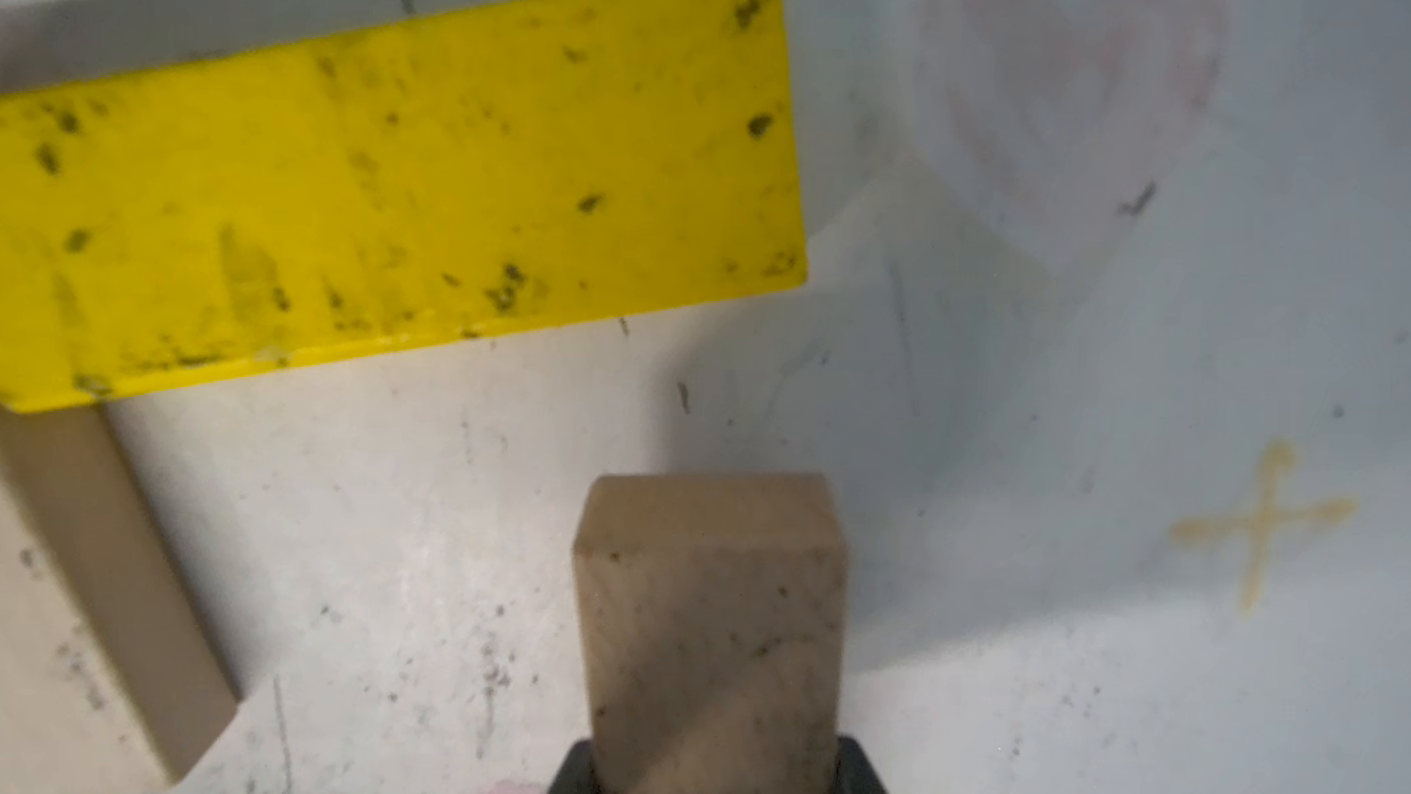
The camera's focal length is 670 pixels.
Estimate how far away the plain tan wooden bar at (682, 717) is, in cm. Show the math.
Actual size ≈ 2.7 cm
Edges: (592, 717), (836, 717)
Apparent size = 836 − 592 = 244 px
Distance from the camera = focal length × actual size / apparent size = 670 × 2.7 / 244 = 7.4 cm
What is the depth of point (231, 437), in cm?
9.2
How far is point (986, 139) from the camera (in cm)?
8.0
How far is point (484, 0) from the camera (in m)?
0.075
